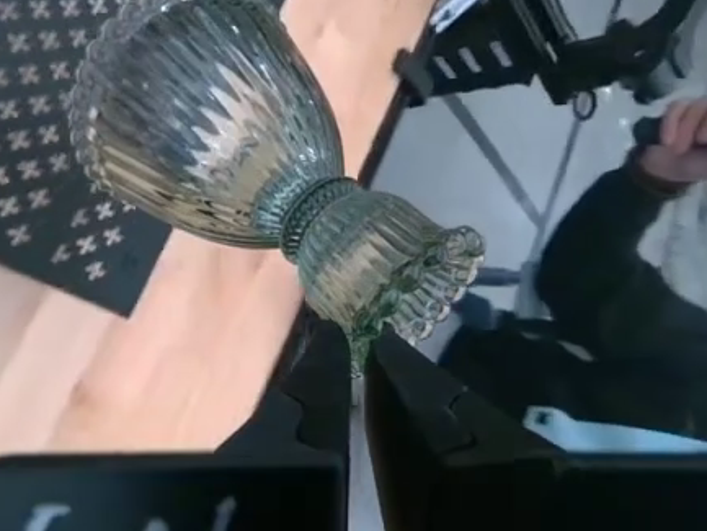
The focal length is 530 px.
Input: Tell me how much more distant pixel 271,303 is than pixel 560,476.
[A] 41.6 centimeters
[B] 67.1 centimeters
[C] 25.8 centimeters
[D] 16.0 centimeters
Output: [A]
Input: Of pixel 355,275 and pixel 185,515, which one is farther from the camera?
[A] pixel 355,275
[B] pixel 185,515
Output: [A]
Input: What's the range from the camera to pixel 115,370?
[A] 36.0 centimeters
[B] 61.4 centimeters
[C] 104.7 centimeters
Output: [A]
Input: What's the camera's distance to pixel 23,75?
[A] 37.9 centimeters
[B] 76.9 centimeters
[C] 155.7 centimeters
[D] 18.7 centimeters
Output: [D]
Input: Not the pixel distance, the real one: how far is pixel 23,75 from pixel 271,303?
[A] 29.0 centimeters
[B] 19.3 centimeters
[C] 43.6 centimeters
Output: [A]
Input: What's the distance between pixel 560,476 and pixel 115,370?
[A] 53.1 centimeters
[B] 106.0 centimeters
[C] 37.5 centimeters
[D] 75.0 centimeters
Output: [C]
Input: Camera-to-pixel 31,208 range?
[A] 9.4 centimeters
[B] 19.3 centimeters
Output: [B]
